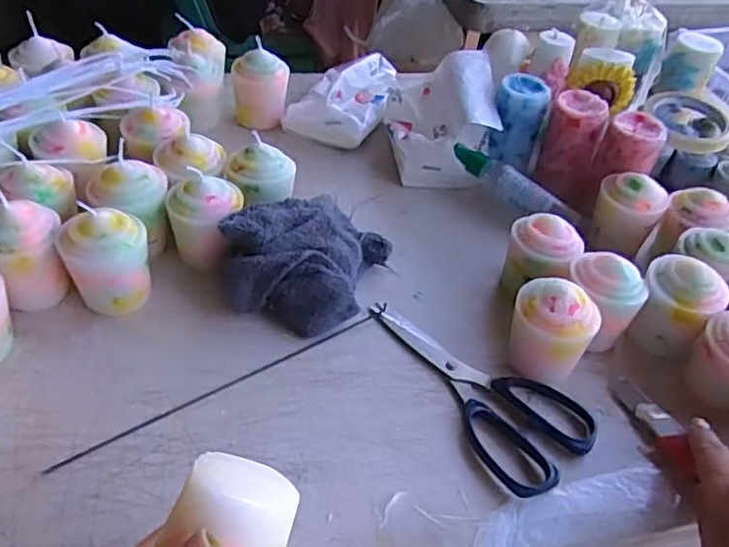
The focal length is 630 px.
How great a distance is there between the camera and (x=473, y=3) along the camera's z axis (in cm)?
101.5

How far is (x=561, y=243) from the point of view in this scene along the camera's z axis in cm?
48.8

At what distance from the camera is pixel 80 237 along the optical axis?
16.74 inches

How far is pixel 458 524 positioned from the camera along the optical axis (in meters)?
0.38

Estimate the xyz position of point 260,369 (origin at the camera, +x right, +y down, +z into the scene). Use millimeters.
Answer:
(-74, 68, 446)

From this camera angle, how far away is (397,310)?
19.74 inches

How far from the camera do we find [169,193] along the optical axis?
0.48 meters

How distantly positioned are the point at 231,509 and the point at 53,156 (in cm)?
36.5

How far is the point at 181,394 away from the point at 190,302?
8.6 centimetres

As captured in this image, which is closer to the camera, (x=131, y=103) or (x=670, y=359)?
(x=670, y=359)

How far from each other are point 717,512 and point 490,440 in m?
0.13

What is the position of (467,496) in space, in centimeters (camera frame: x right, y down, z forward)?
(6.4, 13.9, 39.1)

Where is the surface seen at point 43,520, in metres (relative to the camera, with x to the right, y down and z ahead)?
(-0.182, 0.139, 0.356)

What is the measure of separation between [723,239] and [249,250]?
0.37 meters

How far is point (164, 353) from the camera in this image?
448 millimetres

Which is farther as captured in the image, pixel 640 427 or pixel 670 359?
pixel 670 359

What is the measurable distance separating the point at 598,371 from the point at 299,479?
239 millimetres

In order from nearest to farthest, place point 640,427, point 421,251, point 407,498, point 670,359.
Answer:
point 407,498, point 640,427, point 670,359, point 421,251

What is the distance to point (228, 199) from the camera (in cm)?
48.7

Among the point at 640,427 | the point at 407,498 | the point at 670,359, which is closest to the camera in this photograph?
the point at 407,498

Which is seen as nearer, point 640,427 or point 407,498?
point 407,498

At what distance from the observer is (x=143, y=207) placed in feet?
1.54

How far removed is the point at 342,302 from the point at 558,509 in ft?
0.66
